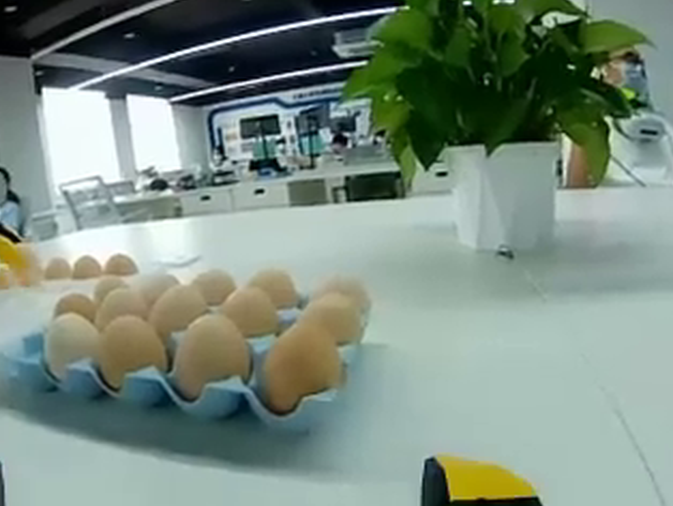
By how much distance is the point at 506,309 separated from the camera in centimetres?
35.4

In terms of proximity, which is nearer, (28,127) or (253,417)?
(253,417)

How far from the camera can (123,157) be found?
4.720 meters

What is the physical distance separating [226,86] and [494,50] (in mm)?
5214

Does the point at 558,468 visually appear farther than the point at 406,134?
No

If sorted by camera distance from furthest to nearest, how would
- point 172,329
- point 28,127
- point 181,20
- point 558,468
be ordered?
point 181,20 → point 28,127 → point 172,329 → point 558,468

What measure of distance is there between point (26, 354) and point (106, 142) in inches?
203.54

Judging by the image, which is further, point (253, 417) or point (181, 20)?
point (181, 20)

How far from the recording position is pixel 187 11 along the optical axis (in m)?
3.860

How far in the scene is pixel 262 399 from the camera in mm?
202

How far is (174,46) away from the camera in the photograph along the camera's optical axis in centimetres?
455.4

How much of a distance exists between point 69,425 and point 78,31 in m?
4.506

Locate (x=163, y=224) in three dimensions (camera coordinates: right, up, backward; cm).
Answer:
(-45.8, 7.8, -113.9)

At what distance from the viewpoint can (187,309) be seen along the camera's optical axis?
0.863 ft

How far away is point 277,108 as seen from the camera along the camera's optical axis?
5127mm

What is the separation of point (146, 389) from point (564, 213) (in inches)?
29.49

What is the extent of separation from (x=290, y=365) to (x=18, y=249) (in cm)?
36.1

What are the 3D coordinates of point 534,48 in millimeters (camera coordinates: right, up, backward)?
(248, 230, -456)

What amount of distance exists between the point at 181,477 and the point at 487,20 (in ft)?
1.636

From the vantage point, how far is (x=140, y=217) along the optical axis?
2.999 metres

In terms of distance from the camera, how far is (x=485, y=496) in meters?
0.087

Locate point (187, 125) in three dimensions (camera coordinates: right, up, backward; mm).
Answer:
(-1726, 1540, -5007)

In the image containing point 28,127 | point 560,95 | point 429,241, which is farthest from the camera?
point 28,127
